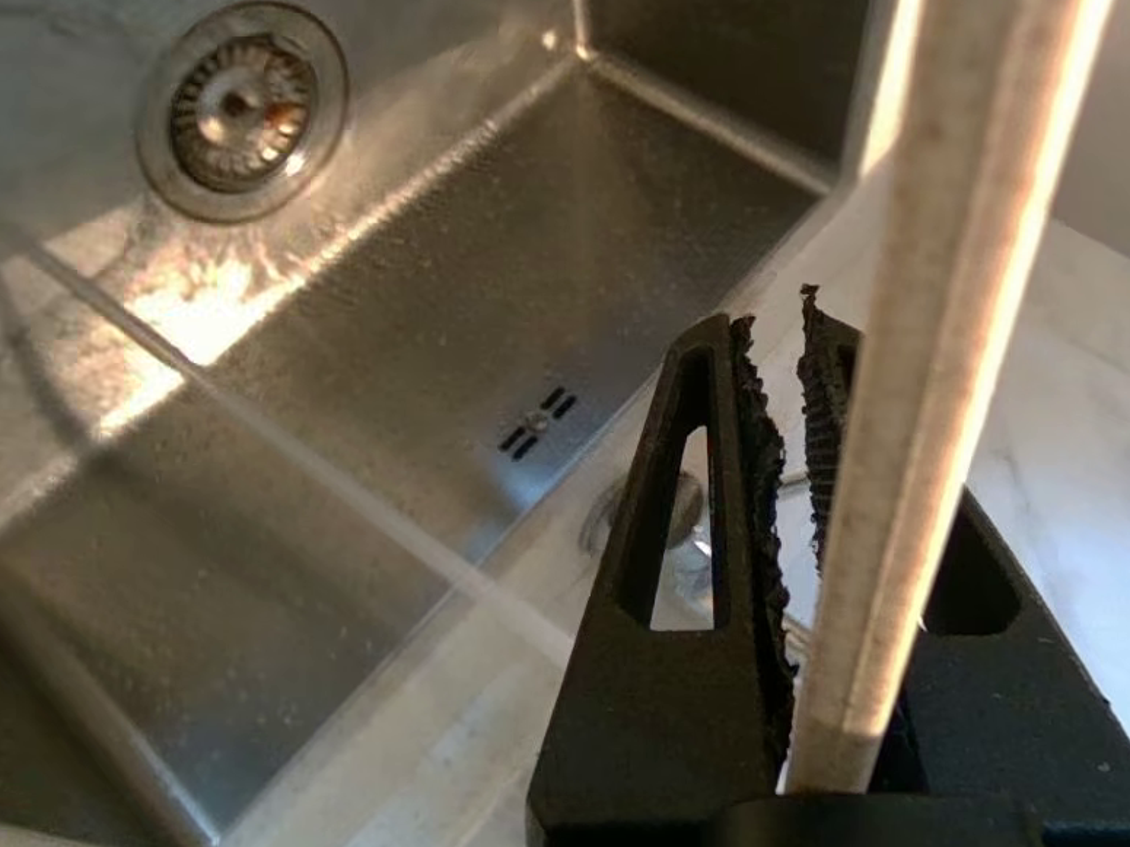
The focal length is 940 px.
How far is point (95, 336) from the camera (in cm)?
45.3
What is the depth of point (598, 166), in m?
0.601
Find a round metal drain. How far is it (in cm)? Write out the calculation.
Location: (247, 92)
Opposite edges: (174, 204), (311, 17)
Size in pixels = sqrt((311 - 174)^2 + (204 - 17)^2) = 232 px
True size ≈ 11.3 cm
Depth = focal length * true size / size in pixels = 940 * 11.3 / 232 = 45.8 cm
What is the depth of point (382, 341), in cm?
52.6
